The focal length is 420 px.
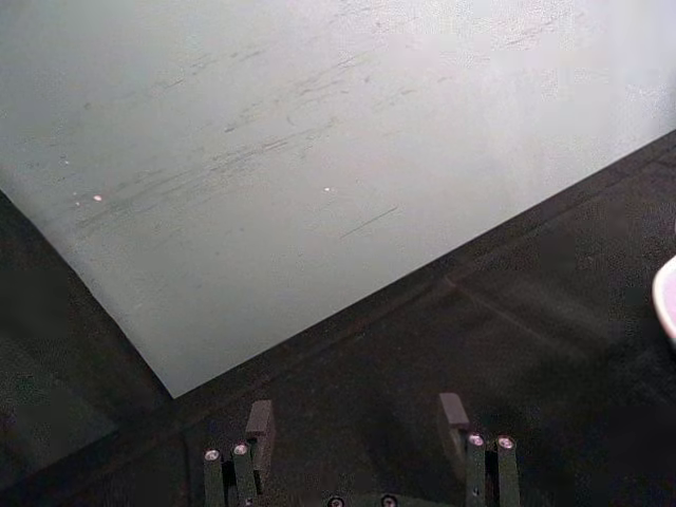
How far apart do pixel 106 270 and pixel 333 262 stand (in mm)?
371

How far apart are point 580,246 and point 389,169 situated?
0.403 metres

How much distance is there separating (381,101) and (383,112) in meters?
0.018

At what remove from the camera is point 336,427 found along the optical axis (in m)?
0.313

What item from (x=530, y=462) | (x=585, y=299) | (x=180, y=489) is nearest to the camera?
(x=530, y=462)

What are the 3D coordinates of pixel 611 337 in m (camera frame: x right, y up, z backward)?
(0.202, -0.067, -0.307)

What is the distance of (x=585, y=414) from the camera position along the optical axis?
26.6 cm

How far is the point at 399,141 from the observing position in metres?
0.739

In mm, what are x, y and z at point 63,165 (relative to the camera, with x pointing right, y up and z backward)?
(-388, 115, -581)

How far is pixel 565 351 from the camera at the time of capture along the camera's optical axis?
30.9 cm

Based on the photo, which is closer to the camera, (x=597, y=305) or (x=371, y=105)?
(x=597, y=305)

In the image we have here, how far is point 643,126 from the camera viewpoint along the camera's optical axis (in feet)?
3.059

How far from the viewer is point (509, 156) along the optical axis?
2.724 ft

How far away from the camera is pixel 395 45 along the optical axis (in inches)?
26.96

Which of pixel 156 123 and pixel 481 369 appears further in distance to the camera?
pixel 156 123

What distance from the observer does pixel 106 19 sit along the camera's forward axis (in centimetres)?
54.5

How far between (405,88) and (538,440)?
601mm

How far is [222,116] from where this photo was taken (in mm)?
629

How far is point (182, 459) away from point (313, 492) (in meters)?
0.132

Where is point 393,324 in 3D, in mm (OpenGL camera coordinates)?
(50, -73, -392)

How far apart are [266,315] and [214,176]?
26.0 cm

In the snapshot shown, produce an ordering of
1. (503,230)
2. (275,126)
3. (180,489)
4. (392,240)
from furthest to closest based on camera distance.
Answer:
(392,240)
(275,126)
(503,230)
(180,489)

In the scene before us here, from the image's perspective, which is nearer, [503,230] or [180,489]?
[180,489]
